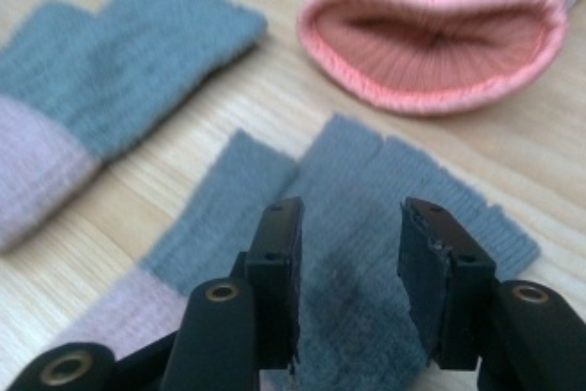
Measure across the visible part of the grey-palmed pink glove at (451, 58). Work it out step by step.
Real size ≈ 9.5 cm
Edge pixels: (311, 58), (554, 58)
Size in the image = 554 - 311 = 243 px
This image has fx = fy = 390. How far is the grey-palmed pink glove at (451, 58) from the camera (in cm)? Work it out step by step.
Distance from the camera = focal length × real size / size in the image = 390 × 9.5 / 243 = 15.2 cm
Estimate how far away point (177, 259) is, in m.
0.143
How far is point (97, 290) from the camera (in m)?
0.138
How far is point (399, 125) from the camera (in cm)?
17.1
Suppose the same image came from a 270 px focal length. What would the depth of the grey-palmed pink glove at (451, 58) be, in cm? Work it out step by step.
Distance from the camera = focal length × real size / size in the image = 270 × 9.5 / 243 = 10.6 cm
